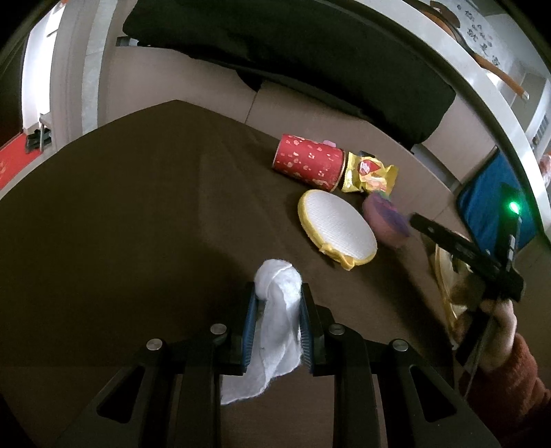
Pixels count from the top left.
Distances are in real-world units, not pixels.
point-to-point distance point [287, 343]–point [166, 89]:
494 mm
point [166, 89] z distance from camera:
331 mm
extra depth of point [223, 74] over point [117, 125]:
87 mm
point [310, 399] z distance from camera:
113 mm
